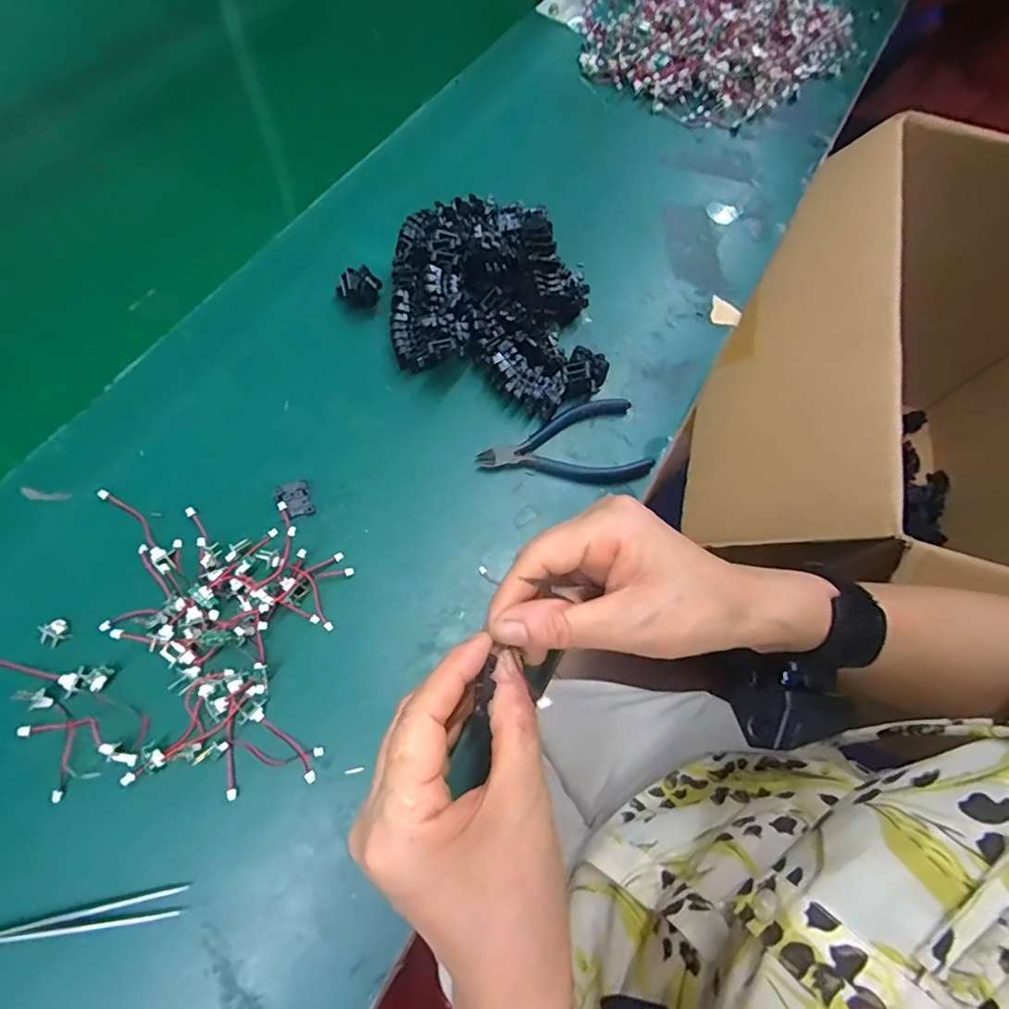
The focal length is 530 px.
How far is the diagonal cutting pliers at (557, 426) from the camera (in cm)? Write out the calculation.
Edge pixels: (478, 468), (630, 403)
True size across the view ≈ 11.6 cm
Size in pixels = √((630 − 478)² + (468 − 403)²) = 165 px
Depth = focal length × true size / size in pixels = 530 × 11.6 / 165 = 37.3 cm
